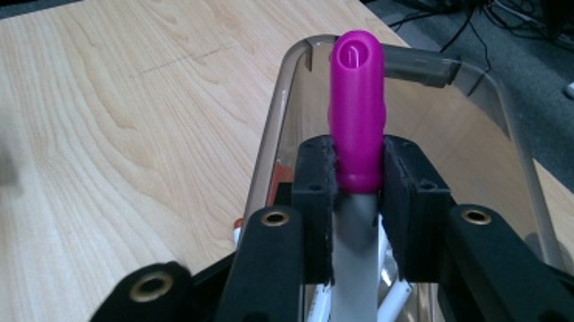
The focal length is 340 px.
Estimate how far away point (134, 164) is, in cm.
31.1
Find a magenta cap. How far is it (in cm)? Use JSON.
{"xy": [357, 107], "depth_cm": 9.7}
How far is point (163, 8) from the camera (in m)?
0.432
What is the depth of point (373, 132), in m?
0.097
